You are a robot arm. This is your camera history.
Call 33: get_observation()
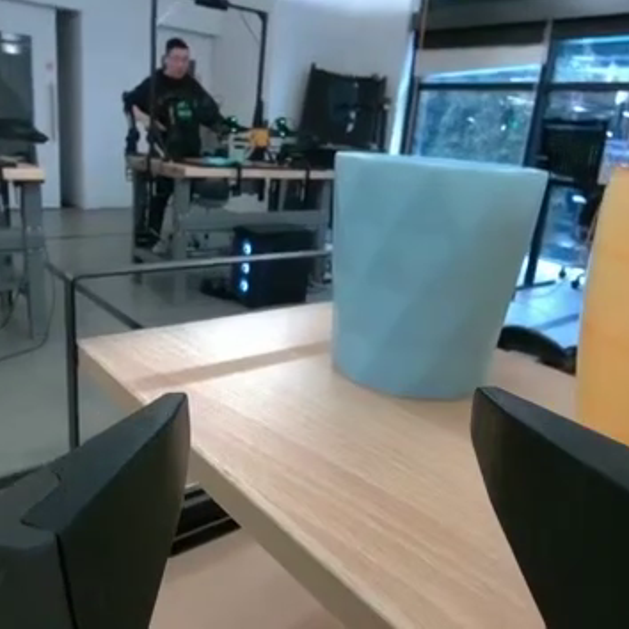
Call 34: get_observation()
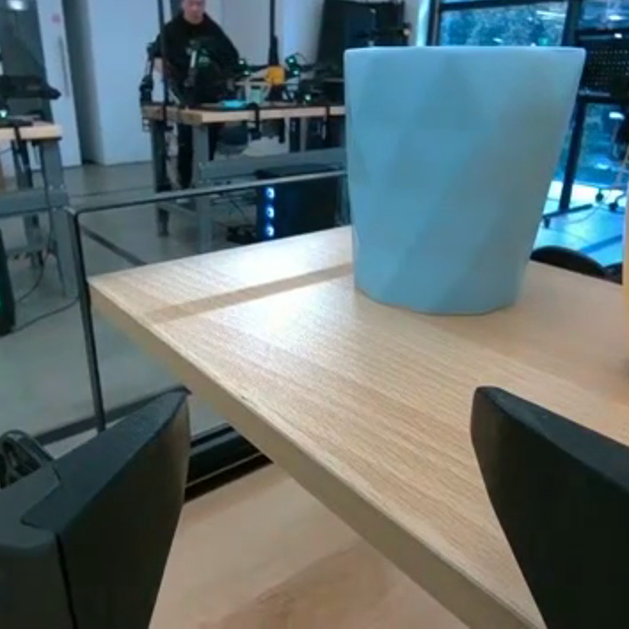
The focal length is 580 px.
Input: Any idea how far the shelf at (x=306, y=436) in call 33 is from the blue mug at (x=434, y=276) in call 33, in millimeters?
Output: 80 mm.
